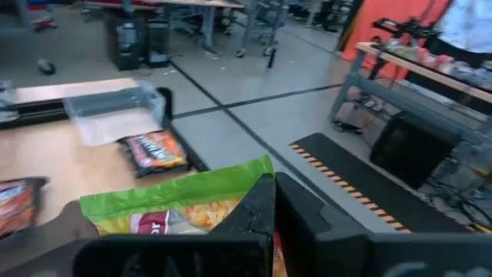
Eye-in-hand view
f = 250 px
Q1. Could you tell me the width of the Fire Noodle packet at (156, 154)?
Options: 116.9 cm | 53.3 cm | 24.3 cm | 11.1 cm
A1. 11.1 cm

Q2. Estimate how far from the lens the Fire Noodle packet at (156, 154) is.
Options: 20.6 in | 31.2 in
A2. 20.6 in

